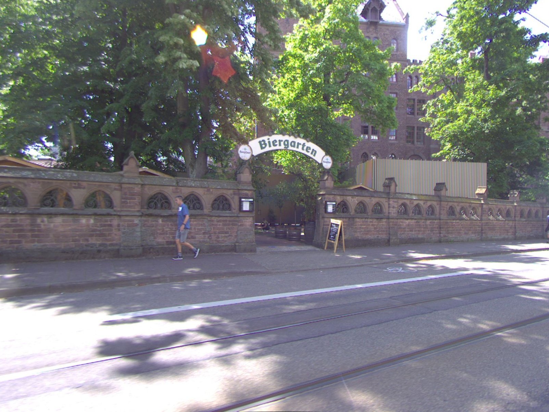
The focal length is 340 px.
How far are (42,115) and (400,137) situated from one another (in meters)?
37.6

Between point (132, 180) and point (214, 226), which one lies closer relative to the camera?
point (132, 180)

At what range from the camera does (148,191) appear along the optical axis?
391 inches

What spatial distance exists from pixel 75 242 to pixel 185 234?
277 centimetres

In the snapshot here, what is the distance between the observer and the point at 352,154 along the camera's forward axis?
132 feet

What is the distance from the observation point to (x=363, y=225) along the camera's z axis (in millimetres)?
14095

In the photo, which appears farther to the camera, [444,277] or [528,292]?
[444,277]

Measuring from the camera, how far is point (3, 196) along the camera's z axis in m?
8.44

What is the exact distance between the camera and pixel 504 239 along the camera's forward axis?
18.2 m

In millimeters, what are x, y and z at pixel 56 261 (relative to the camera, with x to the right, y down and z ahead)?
(-5347, 1310, 8393)

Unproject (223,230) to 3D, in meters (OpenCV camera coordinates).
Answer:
(-1.66, 0.79, 11.14)

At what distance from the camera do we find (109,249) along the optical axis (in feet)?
30.6

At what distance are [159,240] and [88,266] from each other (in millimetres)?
2309

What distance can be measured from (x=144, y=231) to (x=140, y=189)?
3.81 feet

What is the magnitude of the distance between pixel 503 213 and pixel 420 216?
307 inches

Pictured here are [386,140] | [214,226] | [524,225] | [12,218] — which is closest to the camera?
[12,218]

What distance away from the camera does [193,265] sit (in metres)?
8.45

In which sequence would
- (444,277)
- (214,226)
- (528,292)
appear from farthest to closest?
(214,226)
(444,277)
(528,292)

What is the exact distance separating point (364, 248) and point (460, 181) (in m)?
12.0

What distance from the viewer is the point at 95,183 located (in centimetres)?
924

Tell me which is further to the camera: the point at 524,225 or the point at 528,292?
the point at 524,225

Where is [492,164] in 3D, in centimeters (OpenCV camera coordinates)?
(1438, -262, 2194)

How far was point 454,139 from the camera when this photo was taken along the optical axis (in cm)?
2570
